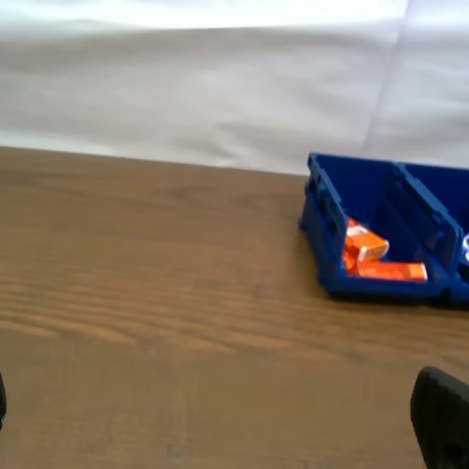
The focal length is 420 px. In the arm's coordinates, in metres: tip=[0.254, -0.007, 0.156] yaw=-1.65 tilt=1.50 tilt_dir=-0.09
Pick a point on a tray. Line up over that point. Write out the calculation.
Tray: pixel (443, 289)
Going straight down, the gripper lands: below the picture
Offset right in the picture ≈ 0.207 m
Offset up in the picture ≈ 0.230 m
Picture right, in the arm's axes = (cos(yaw), sin(yaw)) = (cos(-1.65), sin(-1.65)) = (-0.079, -0.997)
Picture up, in the arm's axes = (-sin(yaw), cos(yaw)) = (0.997, -0.079)
Move = offset right × picture right + offset up × picture up = 0.207 × (-0.079, -0.997) + 0.230 × (0.997, -0.079) = (0.213, -0.225) m
New position = tip + move = (0.254, -0.007) + (0.213, -0.225) = (0.467, -0.232) m
Distance to move = √(0.213² + (-0.225)²) = 0.310 m
Already lined up (within 0.02 m)? 0.310 ≥ 0.02, so no
